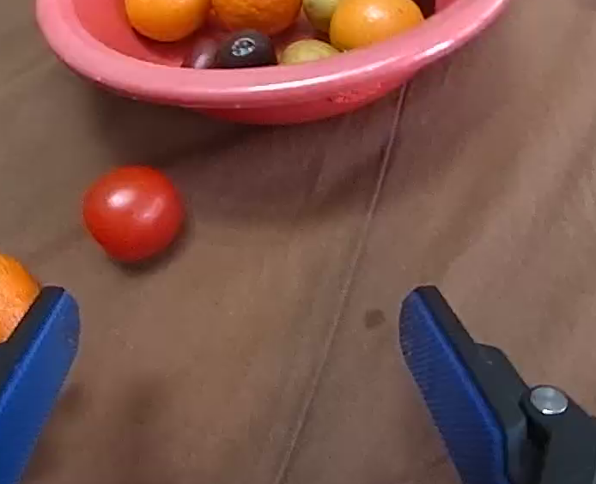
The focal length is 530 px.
Q1. Tell me how far into the scene pixel (334, 207) sits, measured from the camera.
A1. 0.179 meters

Q2. Can you tell how far pixel (380, 311) is from the camera?
A2. 0.160 meters

Q3. Looking at this photo, what's the depth of pixel (555, 369)?
A3. 0.144 meters

Q4. Distance, pixel (334, 207) to pixel (555, 369)?
A4. 0.091 meters

